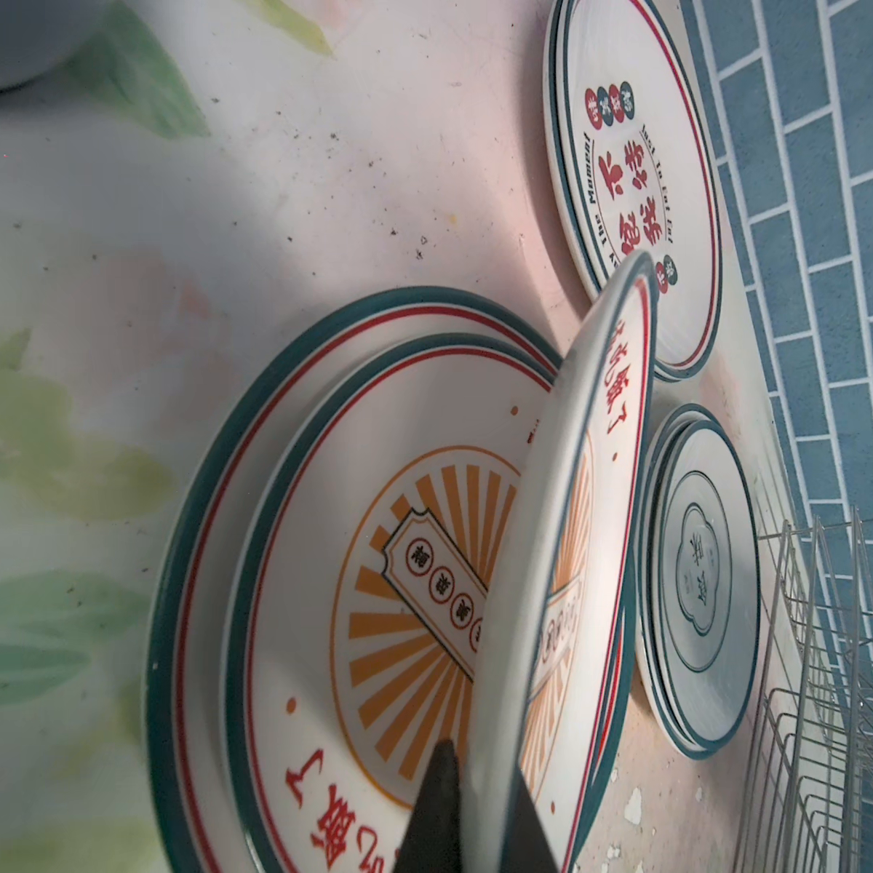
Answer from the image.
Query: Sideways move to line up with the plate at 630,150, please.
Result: Roughly 0.101 m right for the plate at 630,150.
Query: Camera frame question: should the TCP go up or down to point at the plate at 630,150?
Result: Up from the camera's view.
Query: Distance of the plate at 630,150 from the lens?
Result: Approximately 0.292 m.
